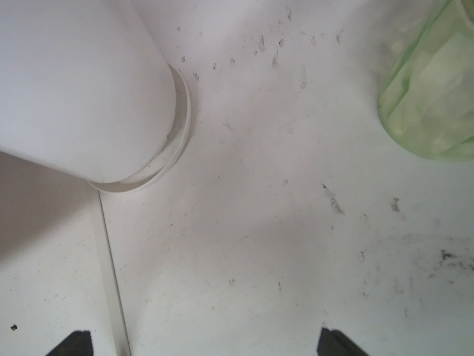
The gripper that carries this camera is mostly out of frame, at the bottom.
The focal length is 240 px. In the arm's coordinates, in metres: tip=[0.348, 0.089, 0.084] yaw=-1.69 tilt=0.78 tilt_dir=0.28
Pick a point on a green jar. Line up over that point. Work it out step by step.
Green jar: pixel (462, 99)
Spot straight below the gripper: (245, 312)
Error right in the picture ~ 0.109 m
Error up in the picture ~ 0.094 m
Picture right, in the arm's axes = (cos(yaw), sin(yaw)) = (cos(-1.69), sin(-1.69)) = (-0.119, -0.993)
Picture up, in the arm's axes = (-sin(yaw), cos(yaw)) = (0.993, -0.119)
Move = error right * picture right + error up * picture up = 0.109 * (-0.119, -0.993) + 0.094 * (0.993, -0.119) = (0.080, -0.119) m
New position = tip + move = (0.348, 0.089) + (0.080, -0.119) = (0.428, -0.030) m
Length of the move = sqrt(0.080**2 + (-0.119)**2) = 0.143 m
Lined up before moving (within 0.02 m)? 0.143 >= 0.02, so no
